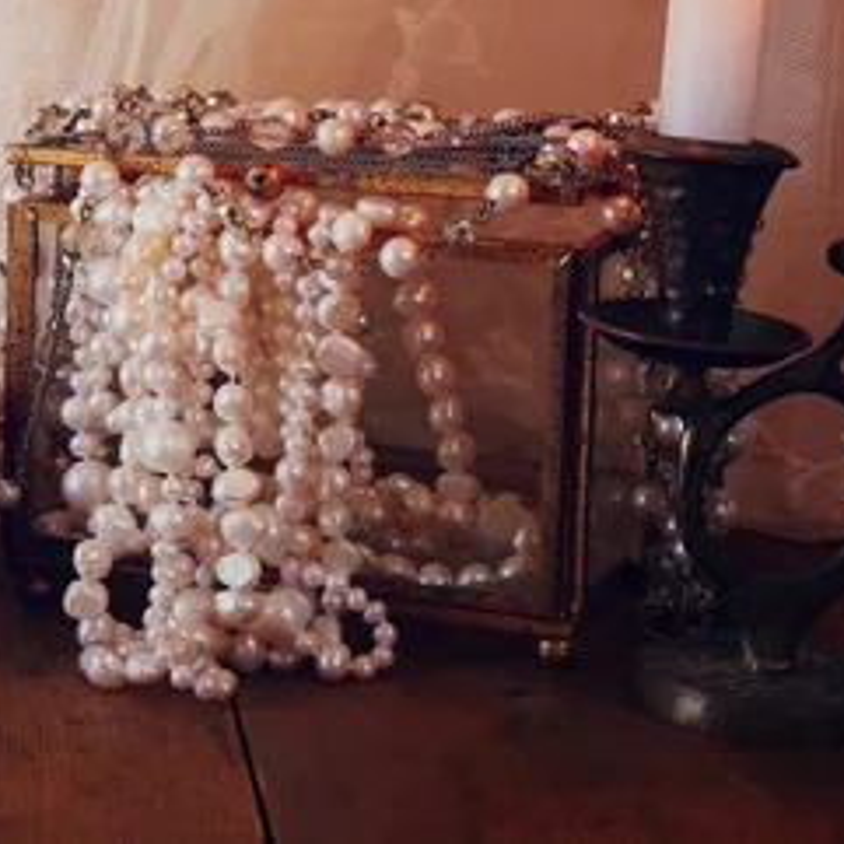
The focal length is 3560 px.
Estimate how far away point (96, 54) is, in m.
0.93
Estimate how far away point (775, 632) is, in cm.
81.3
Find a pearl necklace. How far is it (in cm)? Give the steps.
Location: (243, 393)
Edge pixels: (201, 155), (292, 667)
Apparent size = sqrt((292 - 201)**2 + (667 - 155)**2) = 520 px
True size ~ 12.3 cm
Depth = focal length * true size / apparent size = 3560 * 12.3 / 520 = 84.2 cm
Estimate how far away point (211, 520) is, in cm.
84.4
